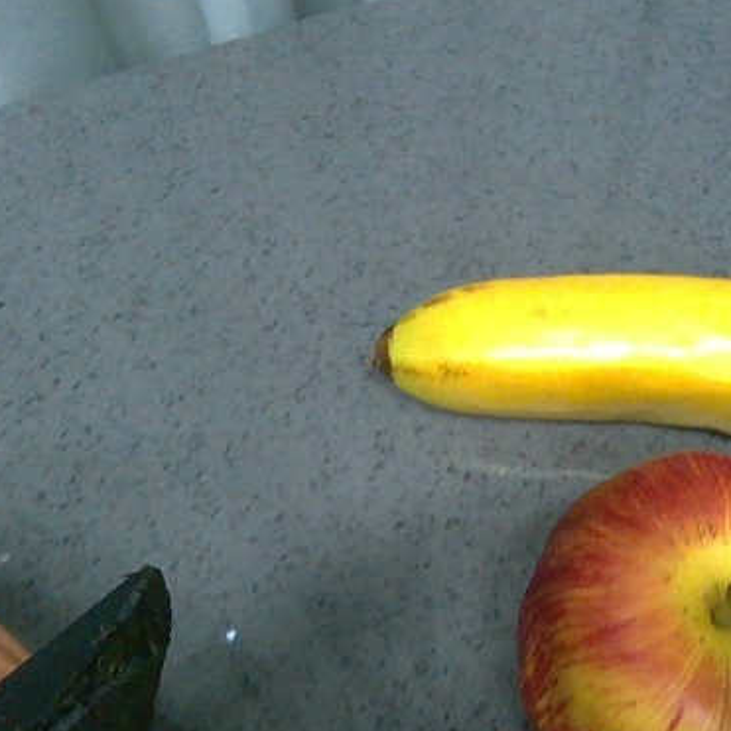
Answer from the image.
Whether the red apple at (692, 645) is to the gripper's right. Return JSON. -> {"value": true}
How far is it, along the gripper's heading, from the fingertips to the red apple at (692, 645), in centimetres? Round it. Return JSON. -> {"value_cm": 2}
